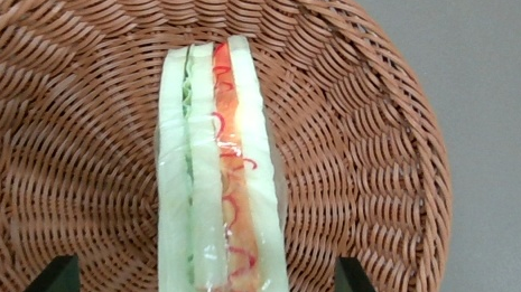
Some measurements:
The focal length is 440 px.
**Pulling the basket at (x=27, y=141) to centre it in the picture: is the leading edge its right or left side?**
right

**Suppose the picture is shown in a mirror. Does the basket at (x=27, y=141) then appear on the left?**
no

